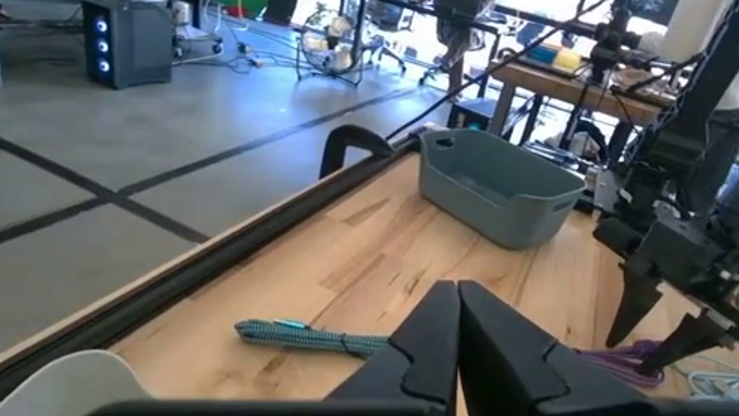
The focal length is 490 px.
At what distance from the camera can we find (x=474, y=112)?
8.314 feet

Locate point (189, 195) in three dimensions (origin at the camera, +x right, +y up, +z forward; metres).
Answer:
(-0.791, 0.054, 2.228)

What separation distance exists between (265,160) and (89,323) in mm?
2382

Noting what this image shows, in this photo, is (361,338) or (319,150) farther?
(319,150)

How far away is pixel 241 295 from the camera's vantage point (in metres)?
0.419

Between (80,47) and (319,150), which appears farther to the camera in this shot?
(80,47)

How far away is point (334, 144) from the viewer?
72.9 centimetres

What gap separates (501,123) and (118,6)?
2.447 metres

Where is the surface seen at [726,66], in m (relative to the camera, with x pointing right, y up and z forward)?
(0.431, 0.172, 0.548)

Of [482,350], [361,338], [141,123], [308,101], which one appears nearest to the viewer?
[482,350]

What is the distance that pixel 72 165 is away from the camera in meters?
2.271

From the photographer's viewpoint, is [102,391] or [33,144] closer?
[102,391]

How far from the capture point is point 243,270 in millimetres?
451

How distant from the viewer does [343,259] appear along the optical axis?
0.493 metres

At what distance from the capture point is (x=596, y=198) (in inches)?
28.10

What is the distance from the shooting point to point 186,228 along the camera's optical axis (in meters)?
1.992

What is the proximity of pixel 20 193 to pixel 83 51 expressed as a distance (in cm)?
216.1

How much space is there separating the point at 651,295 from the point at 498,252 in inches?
7.30

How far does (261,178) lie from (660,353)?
7.424 ft

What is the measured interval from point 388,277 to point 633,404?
44.5 cm

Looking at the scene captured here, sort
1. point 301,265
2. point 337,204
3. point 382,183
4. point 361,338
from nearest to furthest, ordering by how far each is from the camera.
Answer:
point 361,338 → point 301,265 → point 337,204 → point 382,183

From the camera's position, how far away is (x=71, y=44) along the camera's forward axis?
384.7 cm

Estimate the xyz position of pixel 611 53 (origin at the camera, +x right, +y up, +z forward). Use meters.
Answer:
(0.931, 0.597, 1.796)
